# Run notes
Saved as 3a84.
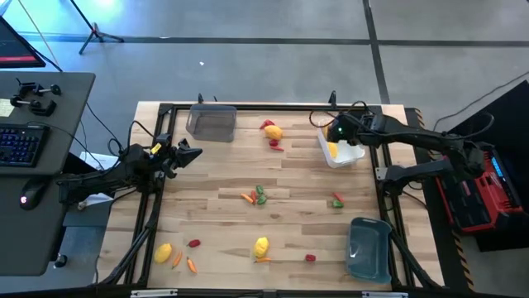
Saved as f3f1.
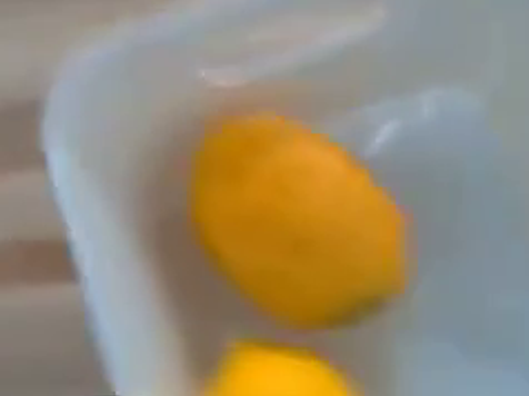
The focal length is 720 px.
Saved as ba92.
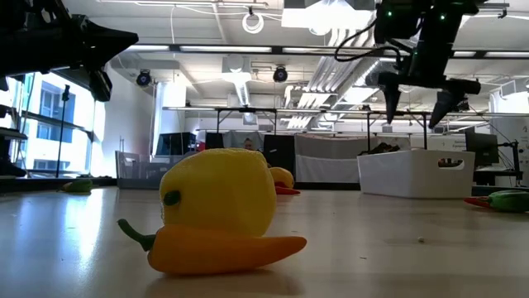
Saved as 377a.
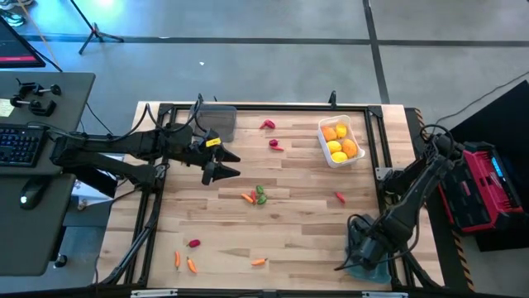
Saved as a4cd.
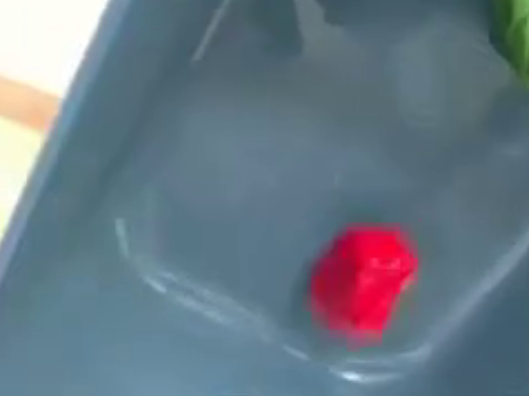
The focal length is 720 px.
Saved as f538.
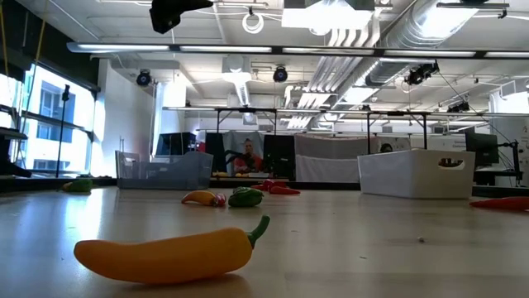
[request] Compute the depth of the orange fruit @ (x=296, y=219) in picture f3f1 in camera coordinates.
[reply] 20.7 cm
